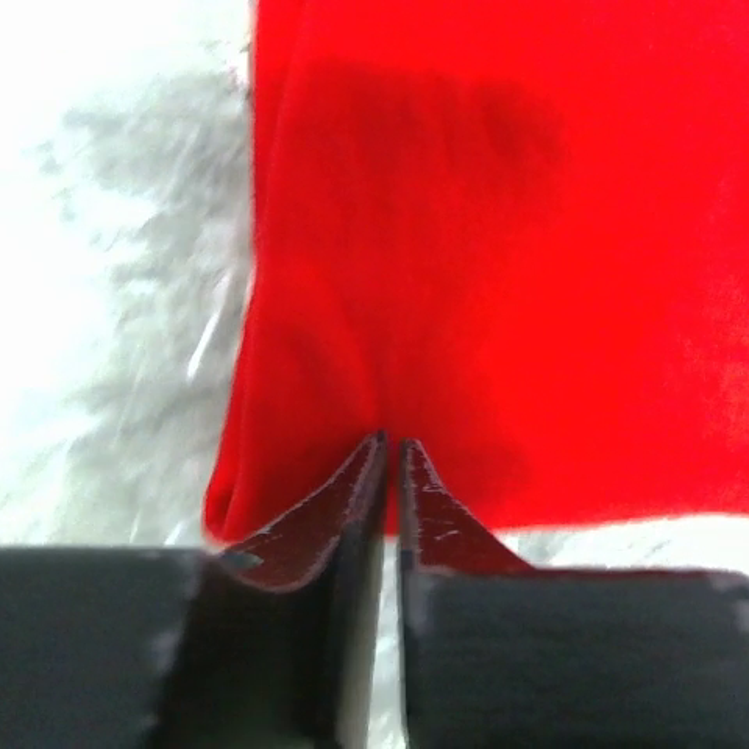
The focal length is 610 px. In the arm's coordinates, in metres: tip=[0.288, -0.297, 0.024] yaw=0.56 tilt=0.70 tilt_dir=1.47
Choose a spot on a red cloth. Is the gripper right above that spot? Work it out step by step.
Red cloth: at (585, 245)
Spot straight below the gripper: (380, 440)
Error right in the image: about 0.057 m
Error up in the image: about 0.046 m
Image right, in the arm's axes = (cos(yaw), sin(yaw)) = (cos(0.56), sin(0.56)) = (0.847, 0.531)
Image up, in the arm's axes = (-sin(yaw), cos(yaw)) = (-0.531, 0.847)
Move = error right * image right + error up * image up = 0.057 * (0.847, 0.531) + 0.046 * (-0.531, 0.847) = (0.024, 0.069) m
New position = tip + move = (0.288, -0.297) + (0.024, 0.069) = (0.312, -0.228) m
Length of the move = sqrt(0.024^2 + 0.069^2) = 0.073 m
Lined up (within 0.02 m)? 0.073 >= 0.02, so no
